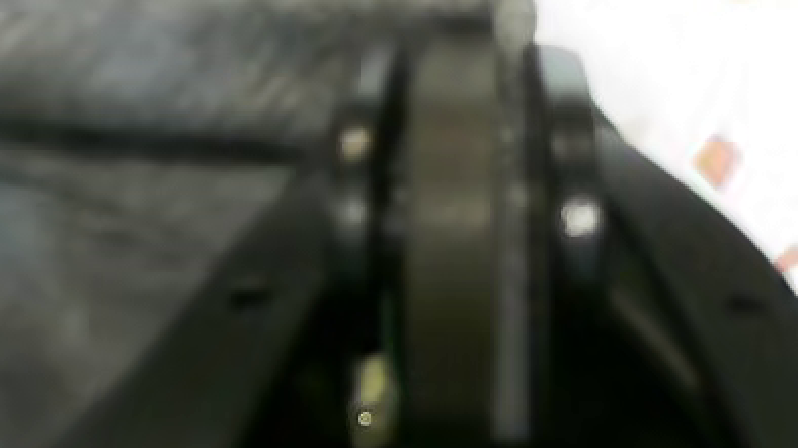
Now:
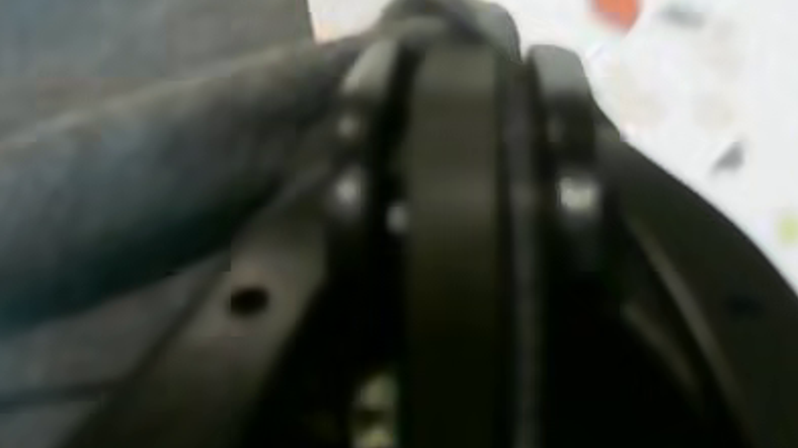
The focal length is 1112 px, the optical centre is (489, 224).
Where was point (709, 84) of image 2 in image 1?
out of view
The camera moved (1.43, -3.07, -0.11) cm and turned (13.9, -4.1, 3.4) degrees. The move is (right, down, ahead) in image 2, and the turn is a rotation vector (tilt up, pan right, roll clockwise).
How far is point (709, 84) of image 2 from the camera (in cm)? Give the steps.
In image 1: out of view, so can't triangulate
Depth ≈ 22.0 cm
